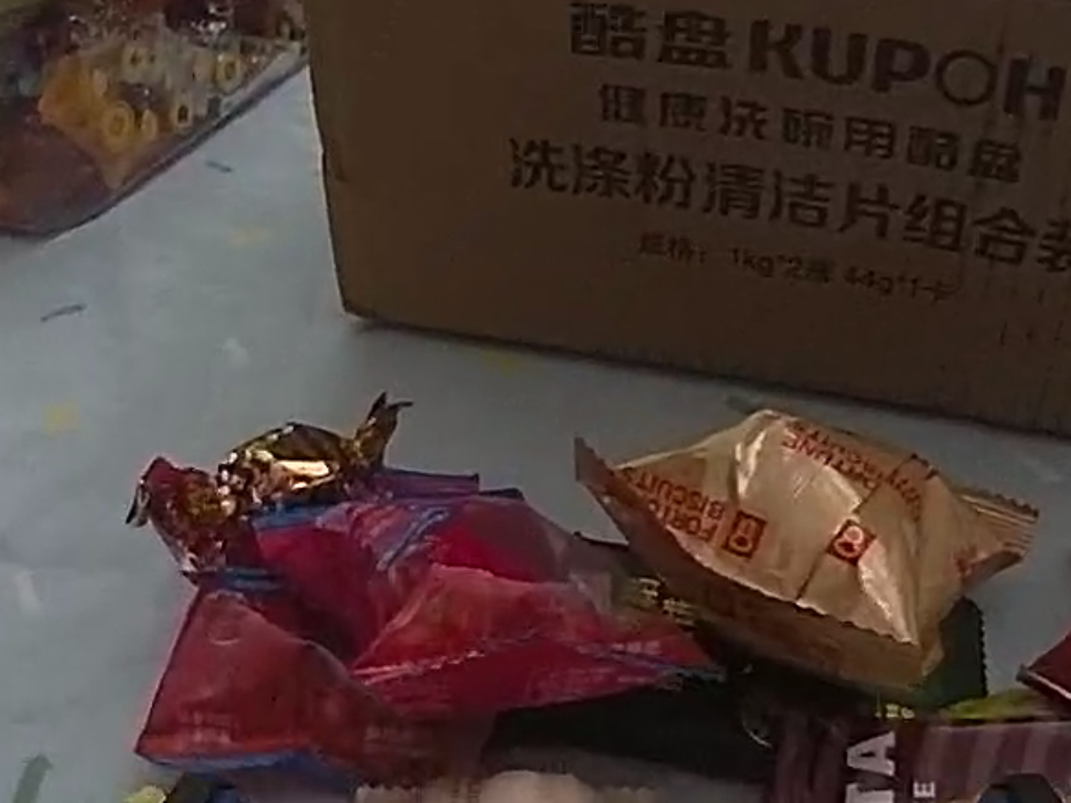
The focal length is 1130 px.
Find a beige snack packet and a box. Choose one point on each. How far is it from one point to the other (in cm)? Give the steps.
Beige snack packet: pixel (826, 547), depth ≈ 16.9 cm
Box: pixel (927, 76), depth ≈ 21.3 cm
Offset across the image ≈ 9.7 cm
Depth offset = 21.3 - 16.9 = 4.4 cm
Distance = sqrt(offset across the image^2 + depth offset^2) = sqrt(9.7^2 + 4.4^2) = 10.7 cm
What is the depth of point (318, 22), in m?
0.242
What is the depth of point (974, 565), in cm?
20.0
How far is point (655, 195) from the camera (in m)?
0.250
